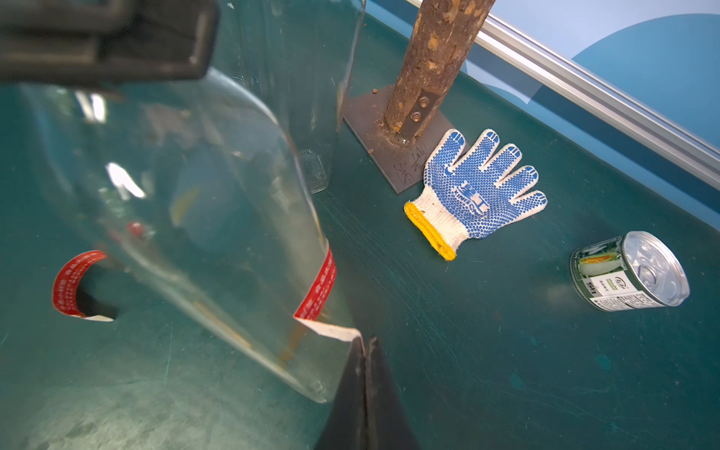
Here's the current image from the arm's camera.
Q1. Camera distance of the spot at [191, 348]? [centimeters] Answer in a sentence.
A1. The camera is separated from the spot at [191, 348] by 20.2 centimeters.

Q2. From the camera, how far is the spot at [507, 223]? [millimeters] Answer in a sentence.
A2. Measured from the camera, the spot at [507, 223] is 325 millimeters away.

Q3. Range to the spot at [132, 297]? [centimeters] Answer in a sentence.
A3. Along the camera's viewing axis, the spot at [132, 297] is 20.7 centimeters out.

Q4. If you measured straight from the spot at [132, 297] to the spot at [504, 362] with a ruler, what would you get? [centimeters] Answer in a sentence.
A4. From the spot at [132, 297] to the spot at [504, 362] it is 34.6 centimeters.

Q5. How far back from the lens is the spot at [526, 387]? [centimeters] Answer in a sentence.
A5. The distance between the lens and the spot at [526, 387] is 25.1 centimeters.

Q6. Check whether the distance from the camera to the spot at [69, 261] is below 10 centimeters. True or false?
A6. false

